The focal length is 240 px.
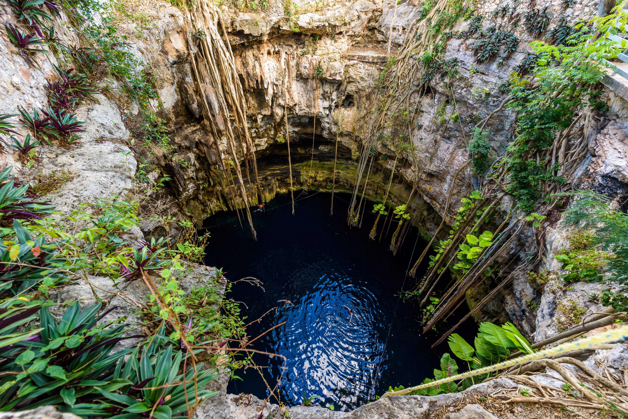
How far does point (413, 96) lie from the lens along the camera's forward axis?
6562 millimetres

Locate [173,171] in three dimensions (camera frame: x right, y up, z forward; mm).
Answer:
(-3795, 1026, 6504)

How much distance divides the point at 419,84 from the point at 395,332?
20.5 ft

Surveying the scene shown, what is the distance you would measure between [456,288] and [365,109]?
5.77 m

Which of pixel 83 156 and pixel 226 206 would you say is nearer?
pixel 83 156

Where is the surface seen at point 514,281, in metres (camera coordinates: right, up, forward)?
(3.33, -1.20, 3.99)

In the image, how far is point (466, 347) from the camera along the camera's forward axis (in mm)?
3529

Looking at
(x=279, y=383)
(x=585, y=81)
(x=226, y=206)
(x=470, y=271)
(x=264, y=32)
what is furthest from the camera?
(x=226, y=206)

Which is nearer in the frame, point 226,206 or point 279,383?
point 279,383

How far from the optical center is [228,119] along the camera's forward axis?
18.5 feet

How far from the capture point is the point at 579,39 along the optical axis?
322 cm

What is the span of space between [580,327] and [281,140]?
8.28m

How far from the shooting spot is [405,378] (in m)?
4.89

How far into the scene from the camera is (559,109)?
3463 millimetres

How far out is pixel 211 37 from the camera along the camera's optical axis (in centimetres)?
535

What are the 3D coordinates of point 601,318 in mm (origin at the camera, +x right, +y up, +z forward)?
(2720, -1029, 2273)

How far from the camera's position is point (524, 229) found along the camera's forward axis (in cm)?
385

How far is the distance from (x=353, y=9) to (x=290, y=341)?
9292mm

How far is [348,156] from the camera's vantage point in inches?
360

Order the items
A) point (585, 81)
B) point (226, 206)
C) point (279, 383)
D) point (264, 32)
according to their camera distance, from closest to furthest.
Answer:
1. point (279, 383)
2. point (585, 81)
3. point (264, 32)
4. point (226, 206)

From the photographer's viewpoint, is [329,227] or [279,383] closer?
[279,383]

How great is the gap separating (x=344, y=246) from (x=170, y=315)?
6.43 metres

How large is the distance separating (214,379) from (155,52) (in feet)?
21.2
